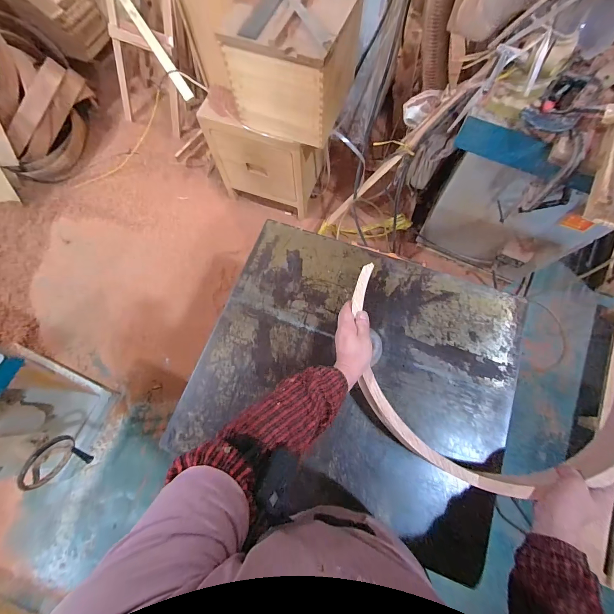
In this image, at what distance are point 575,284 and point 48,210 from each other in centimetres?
290.6

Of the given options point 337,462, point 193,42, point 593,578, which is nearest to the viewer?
point 593,578

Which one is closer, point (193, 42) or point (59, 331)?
point (193, 42)

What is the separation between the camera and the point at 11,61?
4.925ft

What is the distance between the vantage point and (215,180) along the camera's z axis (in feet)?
5.731

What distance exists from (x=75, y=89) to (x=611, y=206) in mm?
2469

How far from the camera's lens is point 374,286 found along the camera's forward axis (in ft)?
2.282

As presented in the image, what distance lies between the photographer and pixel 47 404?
1.173 metres

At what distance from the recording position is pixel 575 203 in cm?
93.1

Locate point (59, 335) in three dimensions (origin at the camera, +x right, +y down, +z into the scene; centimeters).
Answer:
(-126.3, 14.8, 154.5)

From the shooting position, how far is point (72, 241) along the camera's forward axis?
171.6 cm

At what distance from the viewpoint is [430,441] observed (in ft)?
1.927

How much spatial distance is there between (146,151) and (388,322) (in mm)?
1942

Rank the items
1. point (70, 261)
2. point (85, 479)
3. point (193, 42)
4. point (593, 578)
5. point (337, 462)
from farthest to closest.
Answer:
point (70, 261) → point (85, 479) → point (193, 42) → point (337, 462) → point (593, 578)

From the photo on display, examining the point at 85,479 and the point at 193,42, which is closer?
the point at 193,42

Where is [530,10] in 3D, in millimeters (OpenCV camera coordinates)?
(467, -620, 632)

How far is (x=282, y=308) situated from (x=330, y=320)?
4.52 inches

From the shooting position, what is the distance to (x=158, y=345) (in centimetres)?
153.5

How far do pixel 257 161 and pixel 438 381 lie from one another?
122.6cm

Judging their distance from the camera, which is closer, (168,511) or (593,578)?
(168,511)

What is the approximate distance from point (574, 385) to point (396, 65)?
6.266 ft

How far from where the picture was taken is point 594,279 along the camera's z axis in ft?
4.867

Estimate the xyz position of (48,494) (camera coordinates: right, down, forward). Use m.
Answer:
(-1.122, 0.814, 1.310)
